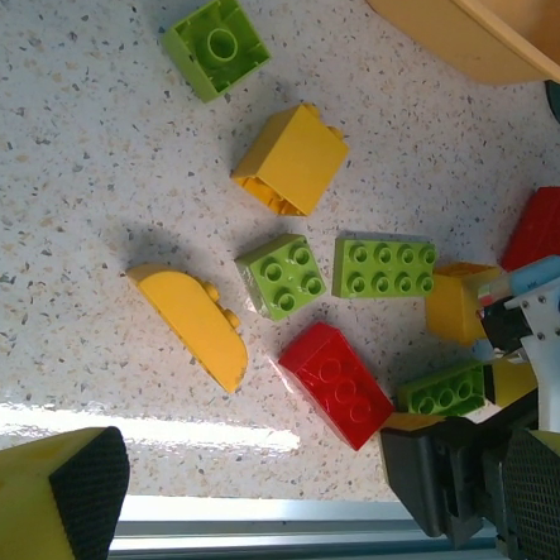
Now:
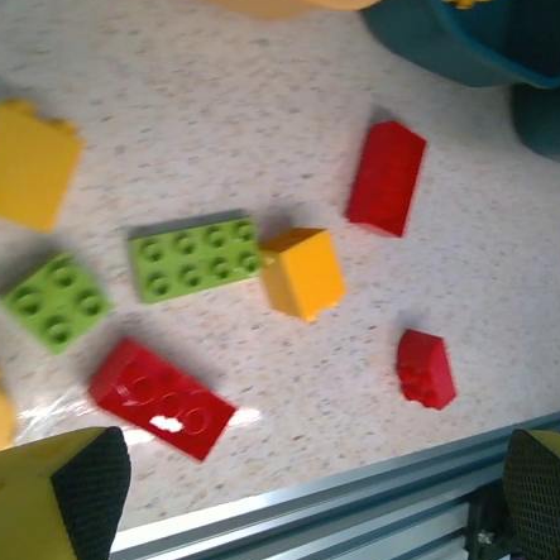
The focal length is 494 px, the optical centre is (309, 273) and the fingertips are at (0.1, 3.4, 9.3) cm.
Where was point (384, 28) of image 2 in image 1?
out of view
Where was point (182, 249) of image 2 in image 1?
[380, 257]
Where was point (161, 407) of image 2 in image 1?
[338, 390]
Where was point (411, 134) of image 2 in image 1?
out of view
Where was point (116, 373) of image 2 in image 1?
[313, 350]
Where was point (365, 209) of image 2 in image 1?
[524, 259]
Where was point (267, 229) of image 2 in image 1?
[439, 258]
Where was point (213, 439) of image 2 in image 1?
[369, 432]
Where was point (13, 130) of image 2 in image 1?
[307, 126]
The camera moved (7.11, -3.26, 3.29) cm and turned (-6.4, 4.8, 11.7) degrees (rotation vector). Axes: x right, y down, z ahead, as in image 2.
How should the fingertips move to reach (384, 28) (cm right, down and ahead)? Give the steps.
In image 1: out of view, so can't triangulate
Estimated depth ~ 27.8 cm
Right of the camera = (x - centre x) * depth / focal length = (384 - 309) * 27.8 / 494 = 4.2 cm
Down from the camera = (y - centre y) * depth / focal length = (28 - 273) * 27.8 / 494 = -13.8 cm
Offset = (right, down, depth) - fingertips = (4.2, -13.8, 27.8) - (0.1, 3.4, 9.3) = (4.1, -17.2, 18.5) cm
Between the fingers? no
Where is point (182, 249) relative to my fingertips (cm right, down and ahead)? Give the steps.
In image 1: (380, 257)
Lens distortion: small
Corrected for the turn = (380, 257) rotated by (6.4, -4.8, -11.7) degrees = (329, 192)
Parallax in x = 329 - 182 = 147 px
Pixels from centre = 329 - 309 = 20 px
Depth = (focal length * move right - pixels from centre * move ahead) / parallax = (494 * 7.11 - 20 * 3.29) / 147 = (3512.34 - 65.8) / 147 = 3446.54 / 147 = 23.4 cm
Right of the camera = (x - centre x) * depth / focal length = (182 - 309) * 23.4 / 494 = -6.0 cm
Down from the camera = (y - centre y) * depth / focal length = (249 - 273) * 23.4 / 494 = -1.1 cm
Offset = (right, down, depth) - fingertips = (-6.0, -1.1, 23.4) - (0.1, 3.4, 9.3) = (-6.1, -4.5, 14.1) cm
Between the fingers? no
